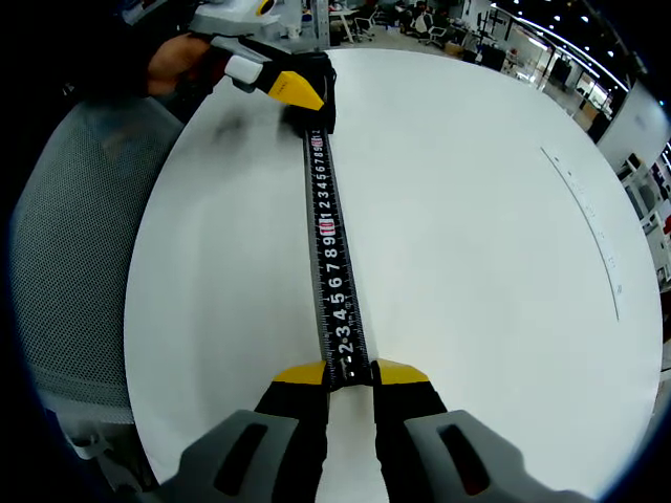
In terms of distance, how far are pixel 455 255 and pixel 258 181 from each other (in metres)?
0.180

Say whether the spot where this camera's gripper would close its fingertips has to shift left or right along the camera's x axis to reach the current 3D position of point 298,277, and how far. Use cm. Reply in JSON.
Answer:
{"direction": "left", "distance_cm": 3.5}

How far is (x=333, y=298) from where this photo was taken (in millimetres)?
125

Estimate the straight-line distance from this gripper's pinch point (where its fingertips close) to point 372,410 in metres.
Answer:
0.037

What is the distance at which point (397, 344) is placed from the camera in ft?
0.429

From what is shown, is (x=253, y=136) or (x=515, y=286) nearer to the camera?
(x=515, y=286)

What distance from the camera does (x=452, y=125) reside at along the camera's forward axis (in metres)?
0.225

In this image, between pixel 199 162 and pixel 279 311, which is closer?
pixel 279 311

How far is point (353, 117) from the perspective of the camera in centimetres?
22.5

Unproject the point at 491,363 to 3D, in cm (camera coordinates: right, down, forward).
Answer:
(10.6, 7.6, 12.0)

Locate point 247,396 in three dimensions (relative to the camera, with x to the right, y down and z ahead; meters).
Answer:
(-0.063, 0.093, 0.117)

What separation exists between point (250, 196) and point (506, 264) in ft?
0.753

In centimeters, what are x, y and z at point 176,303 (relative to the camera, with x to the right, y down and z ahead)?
(-13.7, 3.8, 14.3)

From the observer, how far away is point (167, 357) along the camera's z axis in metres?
0.124

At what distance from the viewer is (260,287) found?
14.8 cm

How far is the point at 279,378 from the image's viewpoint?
8.4 centimetres

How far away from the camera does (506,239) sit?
0.159 meters

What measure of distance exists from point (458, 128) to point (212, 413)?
38.6cm

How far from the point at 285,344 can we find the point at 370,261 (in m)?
0.080

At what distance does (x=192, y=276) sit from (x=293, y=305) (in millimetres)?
92

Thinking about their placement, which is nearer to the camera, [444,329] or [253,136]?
[444,329]

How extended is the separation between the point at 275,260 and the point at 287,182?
0.074m

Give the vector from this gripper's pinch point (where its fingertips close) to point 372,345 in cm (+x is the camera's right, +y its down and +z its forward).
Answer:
(1.4, -0.7, 0.5)

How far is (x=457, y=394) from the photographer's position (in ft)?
0.373

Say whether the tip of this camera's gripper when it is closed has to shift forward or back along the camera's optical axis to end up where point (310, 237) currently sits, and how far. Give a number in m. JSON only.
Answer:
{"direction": "forward", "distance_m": 0.028}

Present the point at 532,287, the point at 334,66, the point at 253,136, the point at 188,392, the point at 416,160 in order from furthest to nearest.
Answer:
the point at 334,66 > the point at 253,136 > the point at 416,160 > the point at 532,287 > the point at 188,392

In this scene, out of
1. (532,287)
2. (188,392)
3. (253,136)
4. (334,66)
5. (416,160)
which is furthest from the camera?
(334,66)
